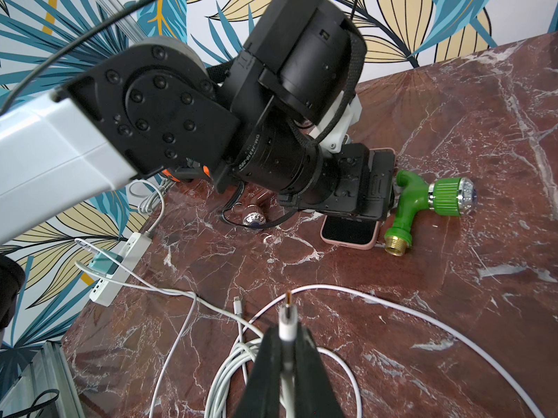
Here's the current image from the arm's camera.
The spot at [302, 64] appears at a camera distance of 6 in.
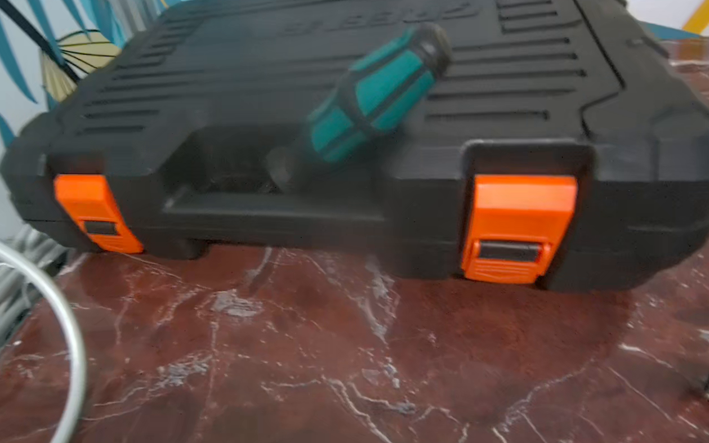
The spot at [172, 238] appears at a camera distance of 8 in.
